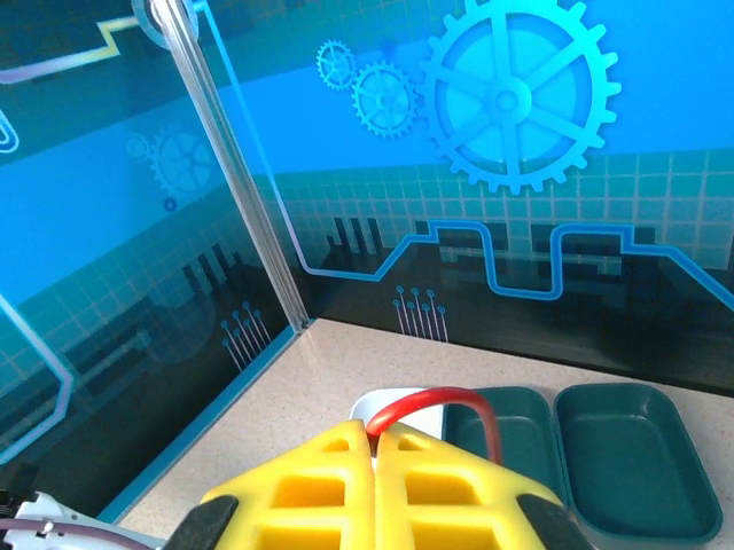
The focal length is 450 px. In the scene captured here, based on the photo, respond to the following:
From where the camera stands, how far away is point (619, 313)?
2.401 ft

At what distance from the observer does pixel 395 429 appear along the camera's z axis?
0.281 feet

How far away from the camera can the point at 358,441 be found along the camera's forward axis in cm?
8.0

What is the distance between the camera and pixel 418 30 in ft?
2.151

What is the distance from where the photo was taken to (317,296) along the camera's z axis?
1.144 metres

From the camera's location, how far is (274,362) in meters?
1.075

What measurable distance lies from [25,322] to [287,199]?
53.3 centimetres

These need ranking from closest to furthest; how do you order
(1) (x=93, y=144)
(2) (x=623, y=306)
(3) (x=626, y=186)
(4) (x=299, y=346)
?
(3) (x=626, y=186)
(2) (x=623, y=306)
(1) (x=93, y=144)
(4) (x=299, y=346)

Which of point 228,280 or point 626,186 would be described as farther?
point 228,280

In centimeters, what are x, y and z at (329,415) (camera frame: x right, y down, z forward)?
(-7.7, 26.8, 88.6)

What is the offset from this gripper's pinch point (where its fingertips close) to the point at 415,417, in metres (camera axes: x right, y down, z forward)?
(0.084, 0.217, 0.725)

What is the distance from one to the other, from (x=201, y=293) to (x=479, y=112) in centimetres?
67.3

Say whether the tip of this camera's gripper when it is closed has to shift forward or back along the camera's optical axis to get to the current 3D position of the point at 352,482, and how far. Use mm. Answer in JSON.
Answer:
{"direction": "back", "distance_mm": 26}

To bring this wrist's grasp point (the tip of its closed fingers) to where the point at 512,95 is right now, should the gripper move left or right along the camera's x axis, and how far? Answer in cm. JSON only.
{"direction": "right", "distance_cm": 20.3}

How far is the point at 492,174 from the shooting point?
2.360 feet

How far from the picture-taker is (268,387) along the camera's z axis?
3.290 ft

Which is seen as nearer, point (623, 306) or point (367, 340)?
point (623, 306)

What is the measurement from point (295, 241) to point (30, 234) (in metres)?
0.516

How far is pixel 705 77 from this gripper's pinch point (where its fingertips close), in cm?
63.2

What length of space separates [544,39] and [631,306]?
1.401 ft

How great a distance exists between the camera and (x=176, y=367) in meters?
0.942

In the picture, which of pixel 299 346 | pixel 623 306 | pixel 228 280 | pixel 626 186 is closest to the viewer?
pixel 626 186

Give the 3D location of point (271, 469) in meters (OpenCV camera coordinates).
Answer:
(-0.015, 0.030, 0.071)

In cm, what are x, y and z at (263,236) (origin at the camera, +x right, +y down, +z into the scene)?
(-25.5, -10.4, 108.5)

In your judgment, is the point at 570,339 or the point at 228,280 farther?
the point at 228,280

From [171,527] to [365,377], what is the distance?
0.439 meters
